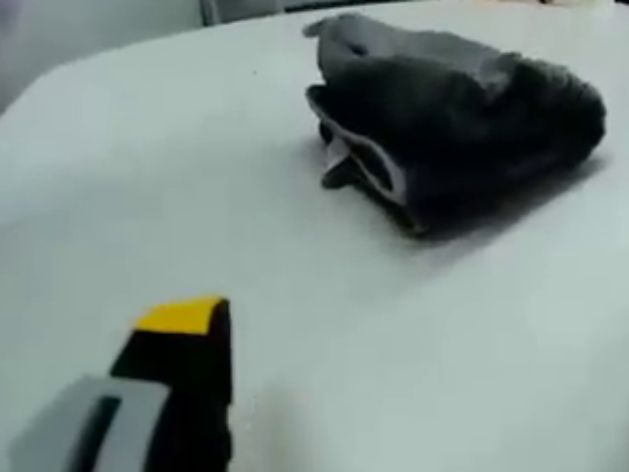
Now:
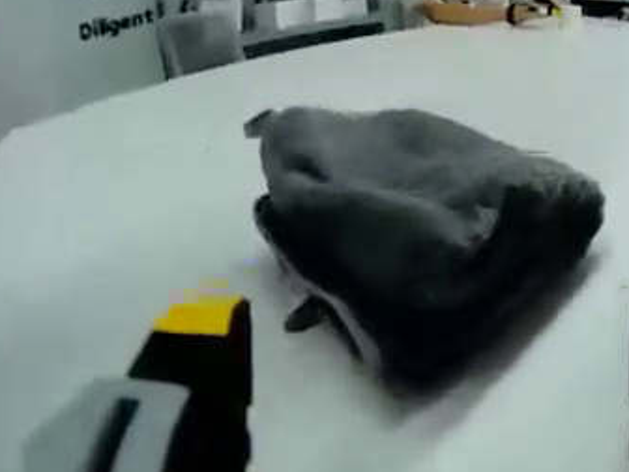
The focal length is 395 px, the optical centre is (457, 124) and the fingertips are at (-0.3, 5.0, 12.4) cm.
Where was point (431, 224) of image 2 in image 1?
[458, 68]
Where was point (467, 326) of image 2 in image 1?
[483, 172]
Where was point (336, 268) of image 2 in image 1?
[373, 120]
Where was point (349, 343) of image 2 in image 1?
[374, 196]
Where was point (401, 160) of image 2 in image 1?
[436, 49]
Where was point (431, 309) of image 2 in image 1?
[453, 139]
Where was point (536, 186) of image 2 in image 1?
[543, 72]
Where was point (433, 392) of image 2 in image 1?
[447, 234]
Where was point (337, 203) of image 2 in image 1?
[383, 67]
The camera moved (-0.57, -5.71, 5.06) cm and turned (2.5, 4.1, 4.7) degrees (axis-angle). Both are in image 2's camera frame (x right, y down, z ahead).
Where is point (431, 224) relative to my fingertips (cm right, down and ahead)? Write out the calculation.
In image 1: (458, 68)
Lens distortion: small
With the camera's turn undone = (458, 68) rotated by (-2.5, -4.1, -4.7) degrees = (426, 87)
Parallax in y = 87 - 224 = -137 px
Pixels from centre = 87 - 124 = -37 px
Depth = (focal length × move down - pixels from centre × move ahead) / parallax = (395 × (-5.71) - (-37) × 5.06) / (-137) = (-2255.45 - (-187.22)) / (-137) = -2068.23 / (-137) = 15.1 cm
Right of the camera = (x - centre x) × depth / focal length = (431 - 457) × 15.1 / 395 = -1.0 cm
Down from the camera = (y - centre y) × depth / focal length = (224 - 124) × 15.1 / 395 = 3.8 cm
From the fingertips = (right, down, depth) - fingertips = (-1.0, 3.8, 15.1) - (-0.3, 5.0, 12.4) = (-0.7, -1.2, 2.7) cm
Between the fingers? no
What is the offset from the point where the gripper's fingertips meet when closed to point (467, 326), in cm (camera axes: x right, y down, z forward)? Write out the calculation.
In image 1: (483, 172)
Lens distortion: too large to triangulate
Depth by eye ≈ 16.7 cm
Right of the camera ≈ 0.4 cm
Down from the camera ≈ 9.5 cm
From the fingertips = (right, down, depth) - fingertips = (0.4, 9.5, 16.7) - (-0.3, 5.0, 12.4) = (0.7, 4.5, 4.3) cm
Between the fingers? no
